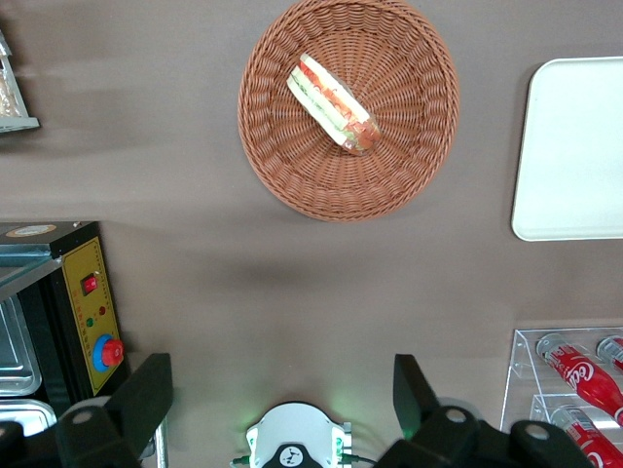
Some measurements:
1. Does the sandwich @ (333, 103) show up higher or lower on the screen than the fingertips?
higher
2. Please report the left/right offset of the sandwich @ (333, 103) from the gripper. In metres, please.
0.037 right
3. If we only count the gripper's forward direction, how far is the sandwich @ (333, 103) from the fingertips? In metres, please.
0.321
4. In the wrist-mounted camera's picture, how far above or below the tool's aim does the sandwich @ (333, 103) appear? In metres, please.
0.164 up
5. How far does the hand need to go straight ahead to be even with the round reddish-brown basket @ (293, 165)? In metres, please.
0.423
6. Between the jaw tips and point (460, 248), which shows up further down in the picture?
the jaw tips
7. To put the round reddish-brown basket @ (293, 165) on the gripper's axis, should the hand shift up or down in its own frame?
up
